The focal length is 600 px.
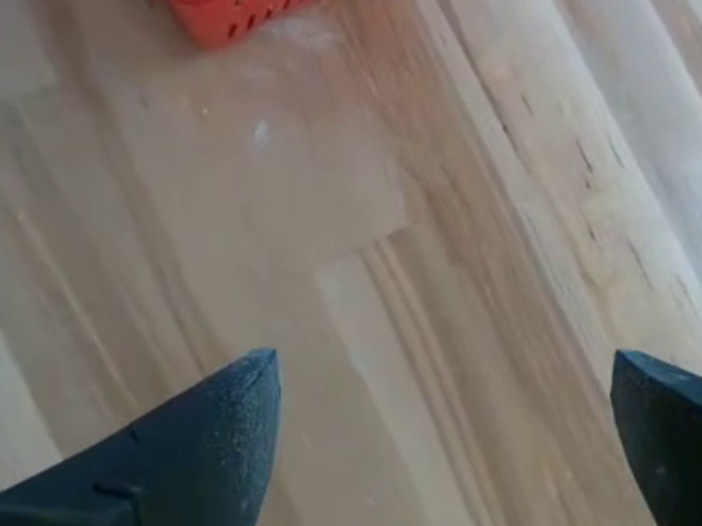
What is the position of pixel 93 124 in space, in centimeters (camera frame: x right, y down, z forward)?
(-8.0, -4.3, 19.4)

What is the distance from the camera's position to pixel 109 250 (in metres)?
0.19

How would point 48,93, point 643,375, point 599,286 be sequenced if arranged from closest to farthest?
1. point 643,375
2. point 48,93
3. point 599,286

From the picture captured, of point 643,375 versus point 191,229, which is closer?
point 643,375

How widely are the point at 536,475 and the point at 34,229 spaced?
178 mm

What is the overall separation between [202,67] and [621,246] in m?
0.16

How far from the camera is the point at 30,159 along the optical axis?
0.19m

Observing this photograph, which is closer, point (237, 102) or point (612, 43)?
point (237, 102)

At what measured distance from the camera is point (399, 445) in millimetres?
193

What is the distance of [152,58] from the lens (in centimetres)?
20.1

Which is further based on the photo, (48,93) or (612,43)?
(612,43)

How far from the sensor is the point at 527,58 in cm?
22.5

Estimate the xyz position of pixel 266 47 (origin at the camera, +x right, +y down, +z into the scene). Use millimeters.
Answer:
(-28, -74, 208)

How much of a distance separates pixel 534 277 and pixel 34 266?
0.530 feet

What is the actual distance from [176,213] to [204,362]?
48 mm

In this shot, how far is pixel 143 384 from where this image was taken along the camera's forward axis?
0.601 feet

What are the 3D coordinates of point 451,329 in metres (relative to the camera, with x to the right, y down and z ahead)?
(0.035, 0.023, 0.202)

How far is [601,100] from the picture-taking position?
0.23 meters

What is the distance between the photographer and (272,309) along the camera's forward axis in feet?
0.63

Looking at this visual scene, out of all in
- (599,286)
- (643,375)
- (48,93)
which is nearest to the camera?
(643,375)

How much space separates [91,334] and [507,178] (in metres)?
0.15

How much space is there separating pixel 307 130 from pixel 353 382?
86mm

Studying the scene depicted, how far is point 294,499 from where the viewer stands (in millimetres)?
185
